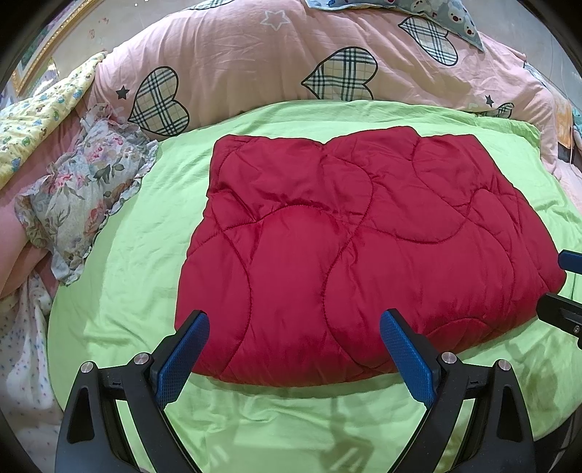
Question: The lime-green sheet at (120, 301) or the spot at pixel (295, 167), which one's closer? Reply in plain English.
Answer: Of the spot at pixel (295, 167) and the lime-green sheet at (120, 301), the lower depth value goes to the spot at pixel (295, 167).

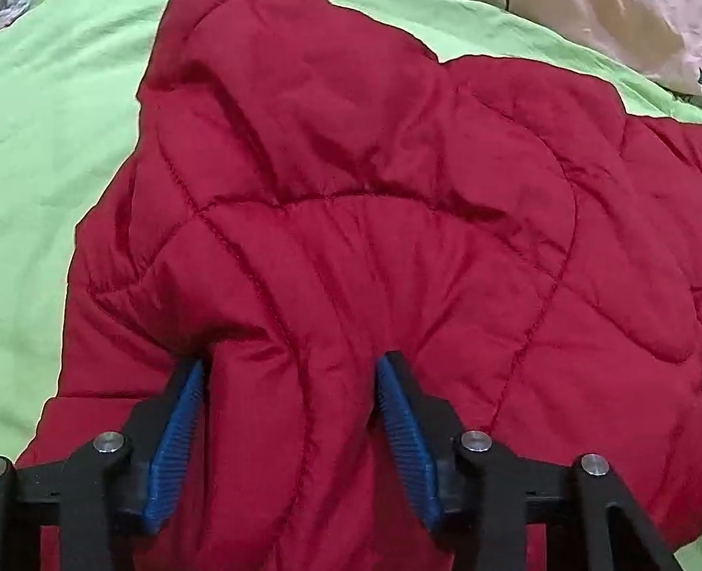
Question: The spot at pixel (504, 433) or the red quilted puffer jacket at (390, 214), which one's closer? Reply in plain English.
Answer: Of the red quilted puffer jacket at (390, 214) and the spot at pixel (504, 433), the lower depth value goes to the spot at pixel (504, 433).

